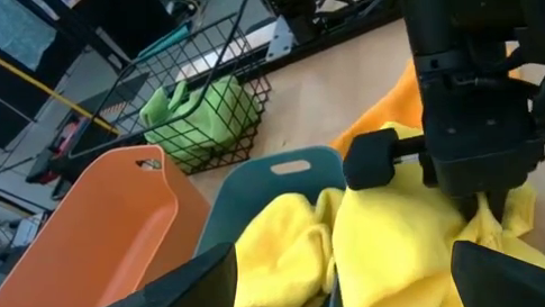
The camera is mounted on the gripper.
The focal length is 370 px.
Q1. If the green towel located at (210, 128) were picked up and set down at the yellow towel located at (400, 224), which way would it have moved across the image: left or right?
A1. Right.

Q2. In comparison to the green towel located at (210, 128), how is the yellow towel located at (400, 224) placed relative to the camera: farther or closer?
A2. Closer.

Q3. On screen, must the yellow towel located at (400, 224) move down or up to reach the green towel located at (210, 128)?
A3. Up.

